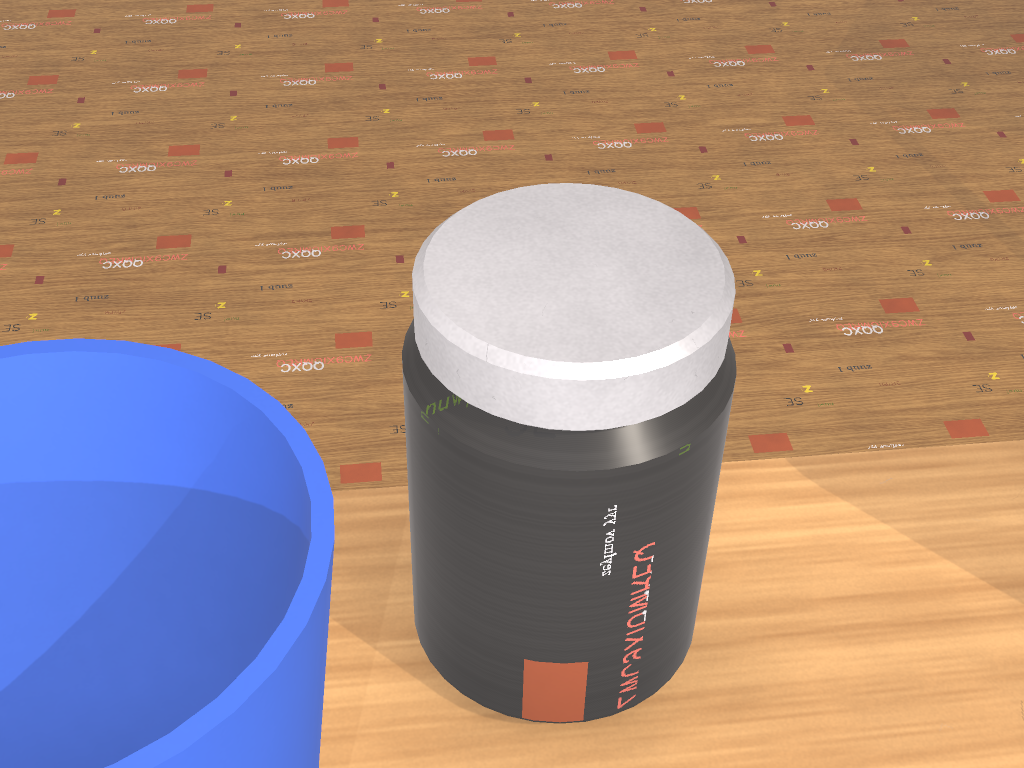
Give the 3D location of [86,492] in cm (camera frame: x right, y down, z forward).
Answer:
(-6.8, 1.7, 21.8)

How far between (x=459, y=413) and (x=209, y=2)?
2.162 metres

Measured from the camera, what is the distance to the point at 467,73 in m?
2.076

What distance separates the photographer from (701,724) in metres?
0.282

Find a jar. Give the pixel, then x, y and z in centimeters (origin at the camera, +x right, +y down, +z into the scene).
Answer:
(564, 445), at (0.9, 1.0, 22.8)

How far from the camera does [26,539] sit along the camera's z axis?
0.220 metres

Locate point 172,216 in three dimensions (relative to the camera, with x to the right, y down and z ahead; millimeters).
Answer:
(-443, -219, 1774)

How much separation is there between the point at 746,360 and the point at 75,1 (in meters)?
1.334

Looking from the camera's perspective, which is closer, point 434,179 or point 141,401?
point 141,401

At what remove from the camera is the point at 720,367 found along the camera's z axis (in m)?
0.244

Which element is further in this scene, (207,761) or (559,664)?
(559,664)

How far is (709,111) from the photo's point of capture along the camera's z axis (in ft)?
6.567

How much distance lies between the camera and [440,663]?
281mm

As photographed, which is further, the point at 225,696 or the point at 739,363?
the point at 739,363

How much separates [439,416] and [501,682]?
6.4cm

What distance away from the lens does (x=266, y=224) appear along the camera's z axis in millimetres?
1764

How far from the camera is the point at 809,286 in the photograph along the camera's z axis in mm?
1683

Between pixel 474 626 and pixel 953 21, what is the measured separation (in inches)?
86.66
